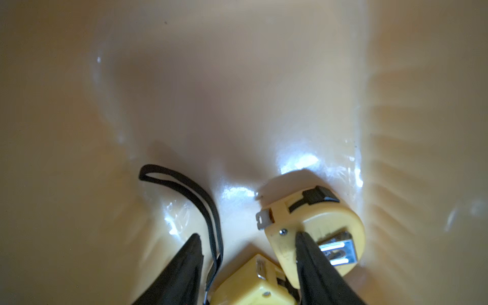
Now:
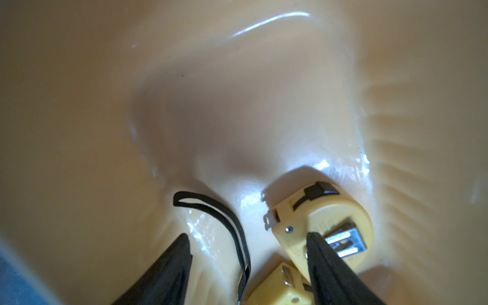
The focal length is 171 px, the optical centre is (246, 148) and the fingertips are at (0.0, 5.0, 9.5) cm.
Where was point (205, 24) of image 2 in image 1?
out of view
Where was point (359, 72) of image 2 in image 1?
[367, 56]
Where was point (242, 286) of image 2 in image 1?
[212, 276]
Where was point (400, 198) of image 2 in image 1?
[390, 202]
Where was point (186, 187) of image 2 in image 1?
[158, 161]
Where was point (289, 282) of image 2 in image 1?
[262, 275]
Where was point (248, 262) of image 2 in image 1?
[220, 251]
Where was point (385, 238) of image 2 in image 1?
[366, 240]
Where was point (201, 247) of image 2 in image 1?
[169, 230]
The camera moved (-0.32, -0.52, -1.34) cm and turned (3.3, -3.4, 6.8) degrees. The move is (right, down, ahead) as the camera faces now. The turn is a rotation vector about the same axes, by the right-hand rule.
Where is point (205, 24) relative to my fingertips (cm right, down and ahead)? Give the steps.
Same point in image 1: out of view, so can't triangulate
Depth ≈ 9.3 cm
Right of the camera ≈ -2.2 cm
Down from the camera ≈ -6.3 cm
From the fingertips = (right, down, depth) - fingertips = (-2.2, -6.3, 9.3) - (0.0, 5.0, 9.5) = (-2.2, -11.3, -0.2) cm
Between the fingers? no
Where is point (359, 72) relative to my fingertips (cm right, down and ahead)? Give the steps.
Same point in image 1: (367, 56)
Lens distortion: small
Corrected for the turn = (367, 56) rotated by (-3.3, 3.4, -6.8) degrees = (367, 51)
Parallax in y = 51 - 72 = -21 px
Pixels from centre = 51 - 148 = -97 px
Depth = (focal length × move down - pixels from centre × move ahead) / parallax = (171 × (-0.52) - (-97) × (-1.34)) / (-21) = (-88.92 - 129.98) / (-21) = -218.9 / (-21) = 10.4 cm
Right of the camera ≈ 6.9 cm
Down from the camera ≈ -4.3 cm
From the fingertips = (right, down, depth) - fingertips = (6.9, -4.3, 10.4) - (0.0, 5.0, 9.5) = (6.9, -9.3, 0.9) cm
Between the fingers? no
